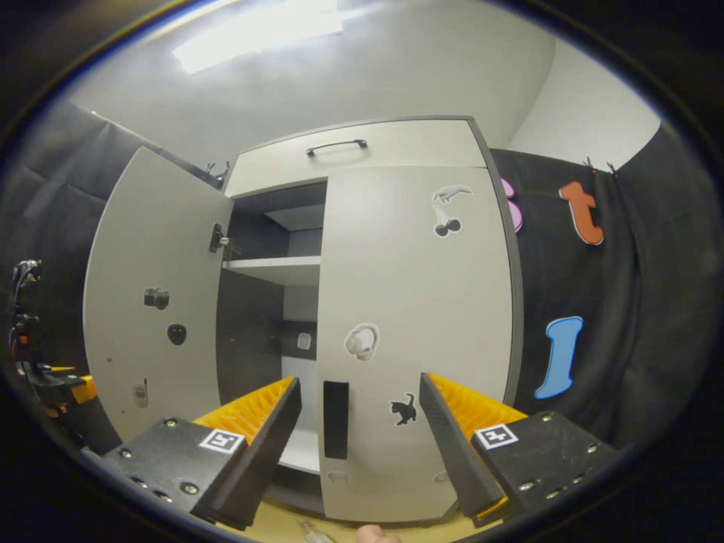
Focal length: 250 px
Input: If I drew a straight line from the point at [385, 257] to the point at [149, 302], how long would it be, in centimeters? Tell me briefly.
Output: 32.4 centimetres
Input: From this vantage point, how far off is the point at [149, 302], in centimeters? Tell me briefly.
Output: Estimated at 22.5 centimetres.
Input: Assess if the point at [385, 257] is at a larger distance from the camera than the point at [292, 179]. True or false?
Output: false
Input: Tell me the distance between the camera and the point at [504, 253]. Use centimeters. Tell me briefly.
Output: 28.3 centimetres, roughly.
